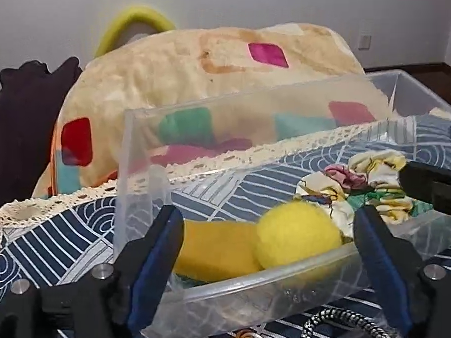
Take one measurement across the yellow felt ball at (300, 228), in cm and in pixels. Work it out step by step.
True size: about 4.2 cm
Edge pixels: (254, 243), (330, 219)
Size in the image = sqrt((330 - 254)^2 + (243 - 219)^2) = 80 px
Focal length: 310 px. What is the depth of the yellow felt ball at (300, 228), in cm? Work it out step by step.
Depth = focal length * true size / size in the image = 310 * 4.2 / 80 = 16.3 cm
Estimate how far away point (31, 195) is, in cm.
43.9
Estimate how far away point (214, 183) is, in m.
0.263
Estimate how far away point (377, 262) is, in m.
0.089
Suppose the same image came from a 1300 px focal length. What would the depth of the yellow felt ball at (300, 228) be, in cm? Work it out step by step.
Depth = focal length * true size / size in the image = 1300 * 4.2 / 80 = 68.2 cm
